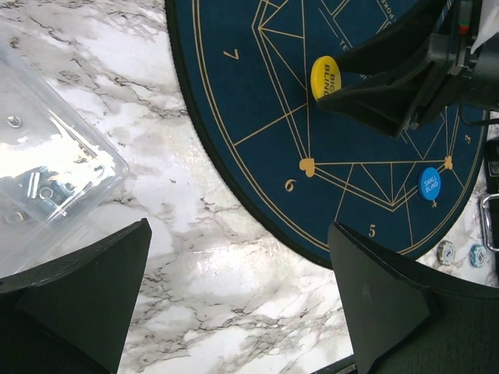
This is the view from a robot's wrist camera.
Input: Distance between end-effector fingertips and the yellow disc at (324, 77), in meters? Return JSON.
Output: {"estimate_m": 0.218}
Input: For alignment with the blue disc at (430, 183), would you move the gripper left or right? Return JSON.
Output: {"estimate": "right"}
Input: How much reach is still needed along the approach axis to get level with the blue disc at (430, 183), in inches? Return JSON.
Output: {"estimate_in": 8.9}
